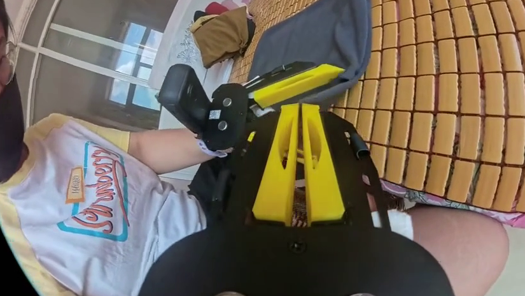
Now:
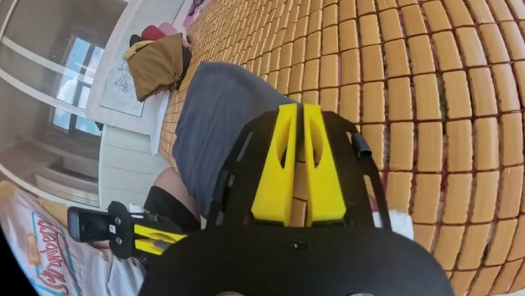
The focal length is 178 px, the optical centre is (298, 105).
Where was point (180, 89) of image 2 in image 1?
[245, 55]
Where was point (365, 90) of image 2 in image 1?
[417, 22]
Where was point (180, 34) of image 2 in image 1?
[243, 7]
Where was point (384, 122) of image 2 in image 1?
[432, 42]
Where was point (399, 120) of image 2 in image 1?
[443, 40]
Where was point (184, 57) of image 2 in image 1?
[249, 27]
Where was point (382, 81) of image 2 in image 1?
[429, 16]
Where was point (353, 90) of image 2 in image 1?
[408, 23]
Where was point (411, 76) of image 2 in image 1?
[449, 10]
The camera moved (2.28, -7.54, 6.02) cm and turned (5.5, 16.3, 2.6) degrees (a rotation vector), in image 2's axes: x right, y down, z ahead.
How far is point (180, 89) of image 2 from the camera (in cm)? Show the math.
Same point in image 1: (245, 55)
Lens distortion: too large to triangulate
Depth by eye ≈ 63.9 cm
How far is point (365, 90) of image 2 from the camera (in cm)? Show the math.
Same point in image 1: (417, 22)
Lens distortion: too large to triangulate
Depth by eye ≈ 16.5 cm
